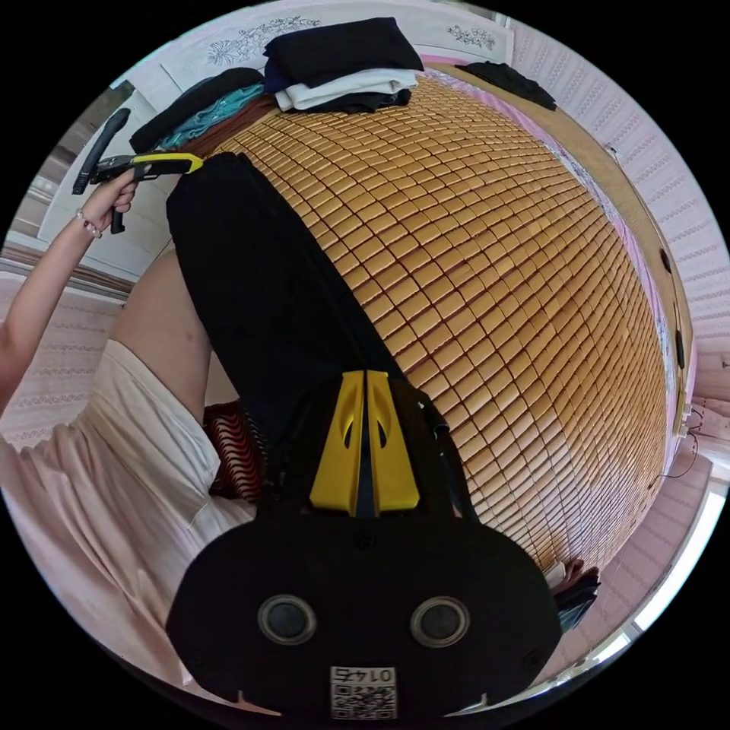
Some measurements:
How distant is the spot at (544,292) from the spot at (201,238)?
A: 103.9 cm
B: 63.8 cm
B
Along the viewing direction, how far away is the spot at (201,238)?
A: 18.1 cm
B: 44.9 cm
C: 28.5 cm
C
What distance is the spot at (544,292) from the camera at?
A: 27.8 cm
B: 13.7 cm
A
What is the distance between the camera and the spot at (441,321)?
A: 42.5 cm
B: 28.6 cm
B
What's the z-distance of the spot at (517,276) from the camera?
A: 18.1 cm
B: 7.5 cm
C: 11.6 cm
D: 28.1 cm
D
